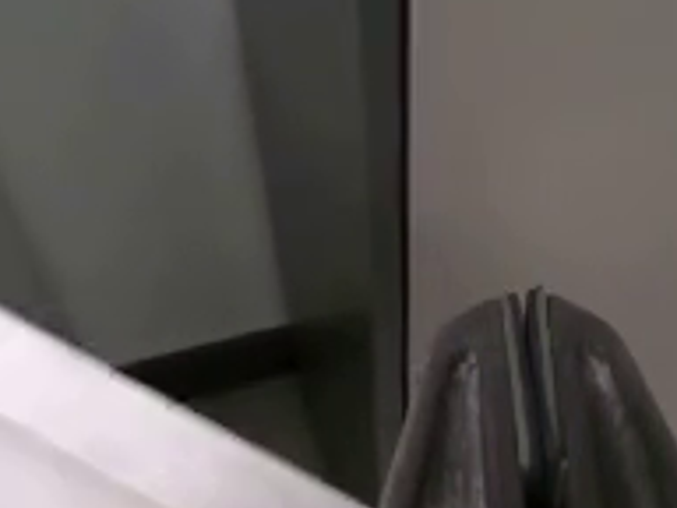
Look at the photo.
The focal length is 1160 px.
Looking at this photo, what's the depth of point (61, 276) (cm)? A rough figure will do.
Approx. 89cm

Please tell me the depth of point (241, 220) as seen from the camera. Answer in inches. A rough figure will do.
Approx. 35in

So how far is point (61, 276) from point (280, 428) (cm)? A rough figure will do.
Approx. 25cm

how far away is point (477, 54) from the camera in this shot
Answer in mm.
Approx. 323mm

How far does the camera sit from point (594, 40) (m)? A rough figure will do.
Approx. 0.33m

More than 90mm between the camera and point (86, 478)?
Yes

